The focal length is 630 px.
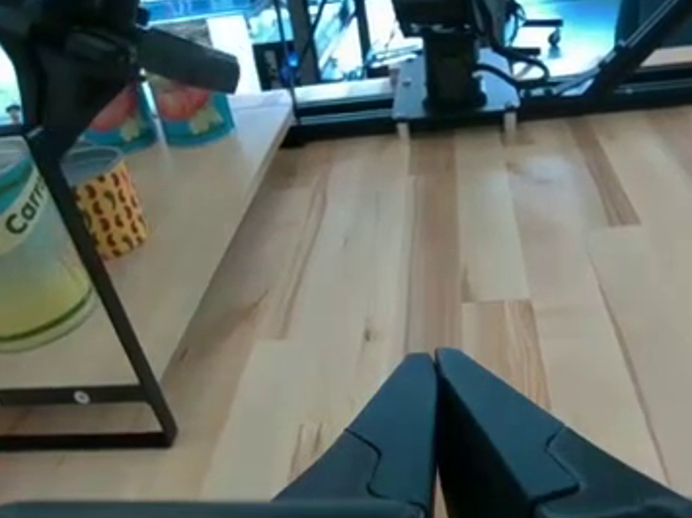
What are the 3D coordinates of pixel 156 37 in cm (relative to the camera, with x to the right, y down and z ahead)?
(-9.8, -11.5, 33.2)

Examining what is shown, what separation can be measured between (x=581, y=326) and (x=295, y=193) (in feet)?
0.976

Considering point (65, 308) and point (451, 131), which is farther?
point (451, 131)

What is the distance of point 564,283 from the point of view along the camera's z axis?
409 millimetres

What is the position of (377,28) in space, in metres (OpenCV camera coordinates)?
(0.149, -1.075, 2.946)

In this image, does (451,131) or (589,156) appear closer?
(589,156)

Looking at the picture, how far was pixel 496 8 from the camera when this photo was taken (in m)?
0.626

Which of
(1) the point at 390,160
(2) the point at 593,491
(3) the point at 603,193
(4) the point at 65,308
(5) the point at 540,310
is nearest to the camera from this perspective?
(2) the point at 593,491

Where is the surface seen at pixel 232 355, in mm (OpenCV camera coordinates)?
(-71, 61, 401)

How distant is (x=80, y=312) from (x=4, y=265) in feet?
0.176

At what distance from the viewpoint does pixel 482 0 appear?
59.1 cm

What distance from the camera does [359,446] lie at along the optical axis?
0.229ft

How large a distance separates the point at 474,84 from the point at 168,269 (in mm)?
384

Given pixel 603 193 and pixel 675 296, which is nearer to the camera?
pixel 675 296

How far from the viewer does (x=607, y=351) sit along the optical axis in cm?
35.1

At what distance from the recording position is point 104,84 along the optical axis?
0.351 metres

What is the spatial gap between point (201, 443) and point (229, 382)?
0.045 metres

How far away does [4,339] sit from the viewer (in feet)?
1.164

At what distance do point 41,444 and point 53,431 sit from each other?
0.010 meters

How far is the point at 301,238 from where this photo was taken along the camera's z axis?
51.0 cm

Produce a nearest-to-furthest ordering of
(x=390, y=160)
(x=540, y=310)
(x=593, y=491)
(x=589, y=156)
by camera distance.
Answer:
1. (x=593, y=491)
2. (x=540, y=310)
3. (x=589, y=156)
4. (x=390, y=160)

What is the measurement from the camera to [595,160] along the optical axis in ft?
1.802

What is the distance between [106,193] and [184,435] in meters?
0.168
